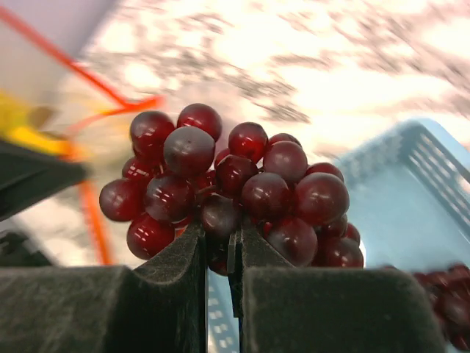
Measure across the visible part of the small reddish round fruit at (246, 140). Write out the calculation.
Real span ≈ 1.9 cm
Edge pixels: (241, 156), (254, 122)
Apparent span = √((254 − 241)² + (156 − 122)²) = 36 px
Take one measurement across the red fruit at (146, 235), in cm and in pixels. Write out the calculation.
Real span ≈ 2.1 cm
Edge pixels: (129, 249), (165, 221)
Apparent span = √((165 − 129)² + (249 − 221)²) = 46 px
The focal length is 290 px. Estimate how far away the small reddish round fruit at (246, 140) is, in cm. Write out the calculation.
Distance from the camera = focal length × real span ÷ apparent span = 290 × 1.9 ÷ 36 = 15.3 cm
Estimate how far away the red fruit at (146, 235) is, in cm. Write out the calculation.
Distance from the camera = focal length × real span ÷ apparent span = 290 × 2.1 ÷ 46 = 13.2 cm
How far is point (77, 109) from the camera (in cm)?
37.2
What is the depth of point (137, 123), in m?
0.147
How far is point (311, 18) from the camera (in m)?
0.441
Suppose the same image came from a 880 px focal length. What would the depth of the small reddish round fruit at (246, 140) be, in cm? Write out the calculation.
Distance from the camera = focal length × real span ÷ apparent span = 880 × 1.9 ÷ 36 = 46.4 cm
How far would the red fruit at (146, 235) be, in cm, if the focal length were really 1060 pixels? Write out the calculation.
Distance from the camera = focal length × real span ÷ apparent span = 1060 × 2.1 ÷ 46 = 48.4 cm
